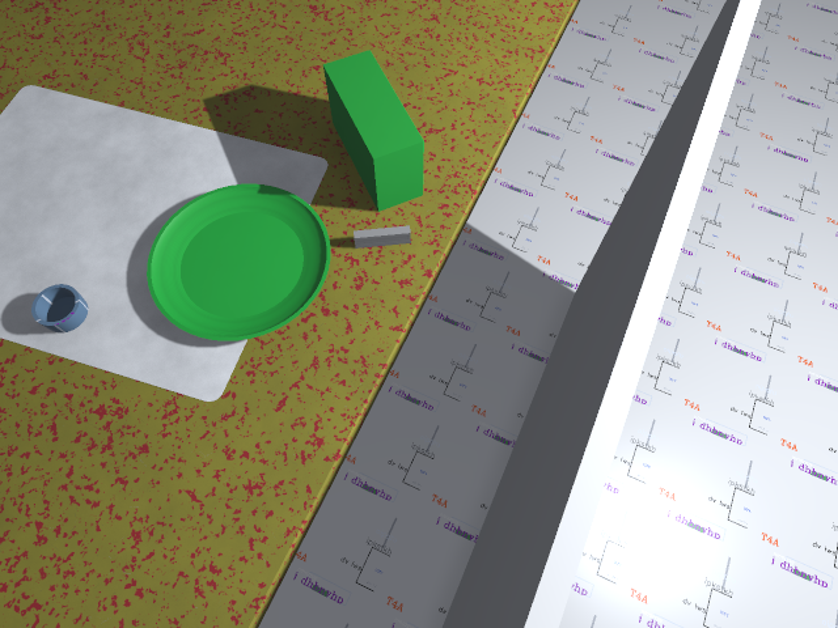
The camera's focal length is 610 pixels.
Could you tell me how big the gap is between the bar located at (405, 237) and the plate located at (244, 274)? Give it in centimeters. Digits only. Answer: 3
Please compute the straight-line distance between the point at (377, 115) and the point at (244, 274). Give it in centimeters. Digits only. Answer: 22
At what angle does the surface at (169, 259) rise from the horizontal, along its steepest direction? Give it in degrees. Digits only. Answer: 20
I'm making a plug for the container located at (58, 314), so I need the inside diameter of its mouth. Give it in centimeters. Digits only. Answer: 4
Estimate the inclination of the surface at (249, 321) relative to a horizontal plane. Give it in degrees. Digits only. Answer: 17
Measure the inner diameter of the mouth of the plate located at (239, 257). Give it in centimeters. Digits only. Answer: 18
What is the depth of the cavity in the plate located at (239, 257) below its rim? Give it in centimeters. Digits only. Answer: 1
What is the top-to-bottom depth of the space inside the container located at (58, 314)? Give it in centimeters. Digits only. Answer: 2
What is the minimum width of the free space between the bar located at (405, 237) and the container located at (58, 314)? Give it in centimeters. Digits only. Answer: 28
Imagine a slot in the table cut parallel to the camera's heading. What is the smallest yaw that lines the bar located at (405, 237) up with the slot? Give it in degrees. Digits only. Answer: 83
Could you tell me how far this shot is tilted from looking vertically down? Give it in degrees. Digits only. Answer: 26
